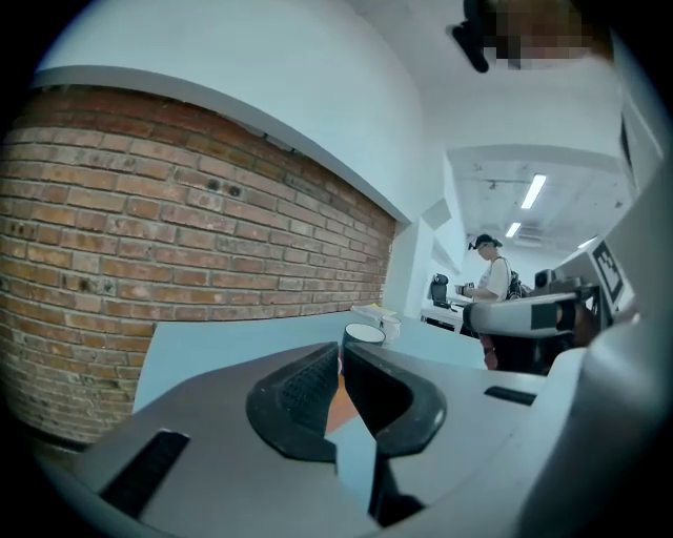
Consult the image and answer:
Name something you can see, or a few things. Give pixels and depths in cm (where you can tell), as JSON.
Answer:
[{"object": "person", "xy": [493, 278]}, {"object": "blue mug", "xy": [365, 335], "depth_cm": 25.5}]

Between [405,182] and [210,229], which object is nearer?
[210,229]

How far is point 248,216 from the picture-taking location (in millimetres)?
474

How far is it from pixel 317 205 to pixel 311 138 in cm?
27.2

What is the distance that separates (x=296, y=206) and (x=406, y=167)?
79.9 cm

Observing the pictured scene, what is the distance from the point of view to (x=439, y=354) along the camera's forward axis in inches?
19.56

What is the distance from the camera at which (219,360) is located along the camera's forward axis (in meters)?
0.283

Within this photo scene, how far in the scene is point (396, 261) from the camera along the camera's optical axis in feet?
3.694

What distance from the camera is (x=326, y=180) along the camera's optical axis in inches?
26.23

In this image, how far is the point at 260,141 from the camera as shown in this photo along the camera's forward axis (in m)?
0.440

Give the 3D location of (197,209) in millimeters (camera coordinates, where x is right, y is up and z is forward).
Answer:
(-419, 170, 360)

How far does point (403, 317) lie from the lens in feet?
3.073

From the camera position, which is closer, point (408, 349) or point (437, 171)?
point (408, 349)

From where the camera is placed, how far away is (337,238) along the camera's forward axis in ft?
2.511

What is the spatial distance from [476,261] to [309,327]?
5726mm

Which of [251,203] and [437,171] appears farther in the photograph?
[437,171]

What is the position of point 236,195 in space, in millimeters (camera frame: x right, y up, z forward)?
(-333, 229, 433)

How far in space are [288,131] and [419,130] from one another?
1.284 meters
